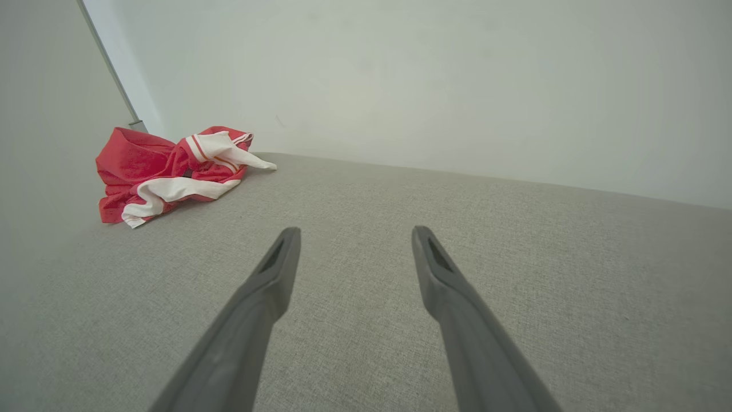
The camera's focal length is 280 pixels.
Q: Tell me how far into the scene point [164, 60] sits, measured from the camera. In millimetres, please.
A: 798 millimetres from the camera.
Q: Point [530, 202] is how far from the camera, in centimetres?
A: It's 30.2 centimetres away.
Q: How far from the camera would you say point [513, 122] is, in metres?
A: Point [513, 122] sits about 0.454 metres away.
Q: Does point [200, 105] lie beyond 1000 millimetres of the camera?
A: no
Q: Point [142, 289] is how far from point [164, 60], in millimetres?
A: Roughly 824 millimetres.
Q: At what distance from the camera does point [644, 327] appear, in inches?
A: 6.6 inches from the camera.
